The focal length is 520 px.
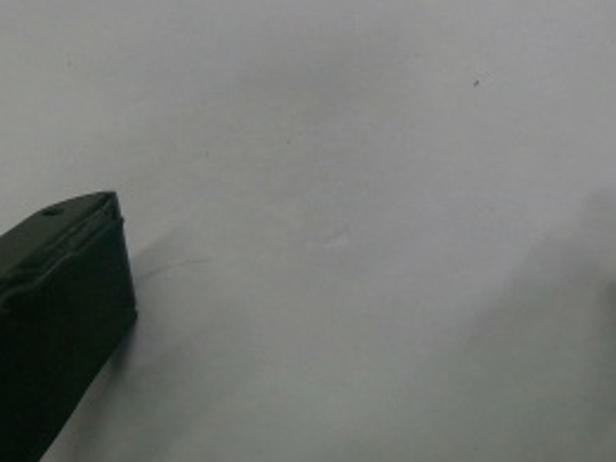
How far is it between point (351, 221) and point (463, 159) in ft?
0.089

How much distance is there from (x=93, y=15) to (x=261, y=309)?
84 millimetres

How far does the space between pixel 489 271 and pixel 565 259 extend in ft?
0.050

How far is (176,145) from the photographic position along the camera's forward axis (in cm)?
11.1

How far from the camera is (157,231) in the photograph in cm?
10.4

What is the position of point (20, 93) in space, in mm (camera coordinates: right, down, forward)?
(-63, -31, 118)

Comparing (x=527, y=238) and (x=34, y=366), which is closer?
(x=34, y=366)

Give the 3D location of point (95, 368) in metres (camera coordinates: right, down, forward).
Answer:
(-0.031, 0.020, 0.079)

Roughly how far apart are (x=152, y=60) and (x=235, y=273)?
56 mm

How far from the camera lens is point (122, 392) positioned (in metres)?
0.093

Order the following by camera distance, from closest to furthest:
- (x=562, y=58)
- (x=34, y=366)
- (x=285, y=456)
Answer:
(x=34, y=366), (x=285, y=456), (x=562, y=58)

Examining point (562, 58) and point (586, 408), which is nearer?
point (586, 408)

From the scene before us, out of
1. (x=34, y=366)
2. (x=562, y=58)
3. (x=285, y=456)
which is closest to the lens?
(x=34, y=366)

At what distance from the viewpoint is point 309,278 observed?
0.098 m

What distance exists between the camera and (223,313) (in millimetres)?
96

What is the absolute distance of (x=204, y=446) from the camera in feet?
0.289

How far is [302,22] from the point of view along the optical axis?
0.121 meters

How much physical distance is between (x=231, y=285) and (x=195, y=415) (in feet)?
0.077

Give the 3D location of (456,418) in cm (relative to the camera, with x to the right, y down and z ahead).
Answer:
(2.5, 3.2, 8.7)

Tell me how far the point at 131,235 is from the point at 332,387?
4.9 cm

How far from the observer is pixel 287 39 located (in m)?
0.120

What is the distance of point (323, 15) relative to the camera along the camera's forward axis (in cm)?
12.2

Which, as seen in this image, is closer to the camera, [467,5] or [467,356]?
[467,356]
